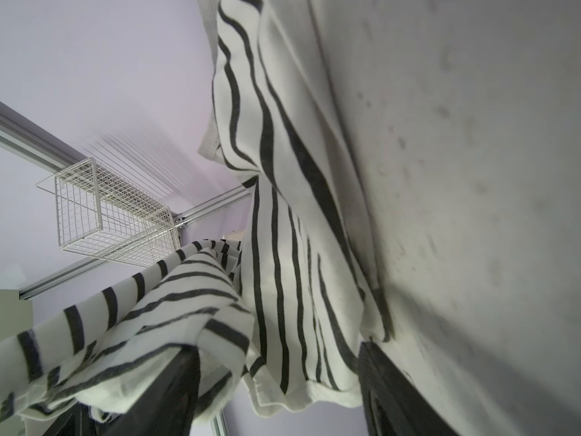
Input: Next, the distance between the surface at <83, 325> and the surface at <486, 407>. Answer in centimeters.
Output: 16.3
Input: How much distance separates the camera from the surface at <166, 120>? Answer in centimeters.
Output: 50.9
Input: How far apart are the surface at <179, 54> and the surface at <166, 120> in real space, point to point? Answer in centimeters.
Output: 13.8
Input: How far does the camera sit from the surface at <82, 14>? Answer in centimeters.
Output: 31.8
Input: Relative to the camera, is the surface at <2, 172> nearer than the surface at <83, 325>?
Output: no
